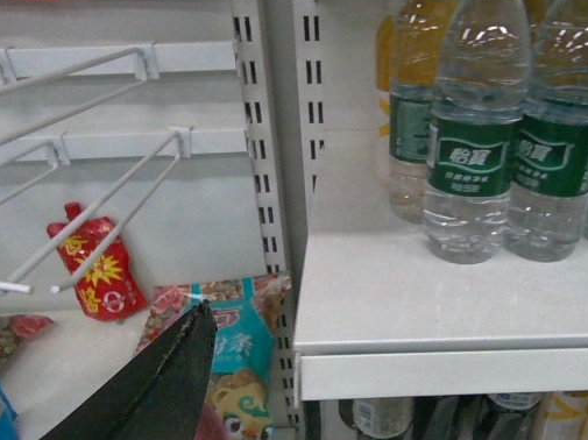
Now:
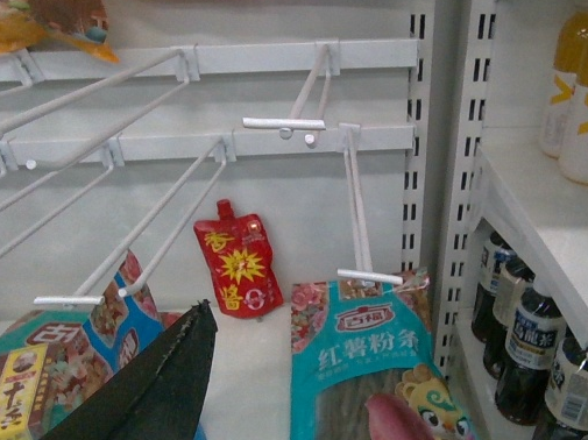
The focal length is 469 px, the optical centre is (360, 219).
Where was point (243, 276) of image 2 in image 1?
[100, 279]
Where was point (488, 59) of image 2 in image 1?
[319, 62]
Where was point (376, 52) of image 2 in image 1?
[193, 56]
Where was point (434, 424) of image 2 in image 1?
[234, 430]
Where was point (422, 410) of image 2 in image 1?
[227, 416]
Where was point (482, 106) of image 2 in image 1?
[321, 109]
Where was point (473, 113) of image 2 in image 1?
[313, 116]
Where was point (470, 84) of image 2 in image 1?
[305, 86]
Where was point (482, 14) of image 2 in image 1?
[305, 16]
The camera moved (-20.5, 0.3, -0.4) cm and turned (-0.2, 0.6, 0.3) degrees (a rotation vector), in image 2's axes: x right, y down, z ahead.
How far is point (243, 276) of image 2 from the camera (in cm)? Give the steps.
Same point in image 1: (100, 279)
Lens distortion: small
With the camera's turn undone = (100, 279) rotated by (0.2, -0.6, -0.3) degrees = (94, 279)
Parallax in x = 94 - 243 = -149 px
Pixels from centre = 94 - 360 = -266 px
Depth = (focal length × move right - pixels from centre × move ahead) / parallax = (469 × (-20.5) - (-266) × (-0.4)) / (-149) = (-9614.5 - 106.4) / (-149) = -9720.9 / (-149) = 65.2 cm
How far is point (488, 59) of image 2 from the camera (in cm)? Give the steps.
Same point in image 1: (319, 62)
Lens distortion: small
With the camera's turn undone = (319, 62) rotated by (0.2, -0.6, -0.3) degrees = (313, 60)
Parallax in x = 313 - 488 = -175 px
Pixels from centre = 313 - 360 = -47 px
Depth = (focal length × move right - pixels from centre × move ahead) / parallax = (469 × (-20.5) - (-47) × (-0.4)) / (-175) = (-9614.5 - 18.8) / (-175) = -9633.3 / (-175) = 55.0 cm
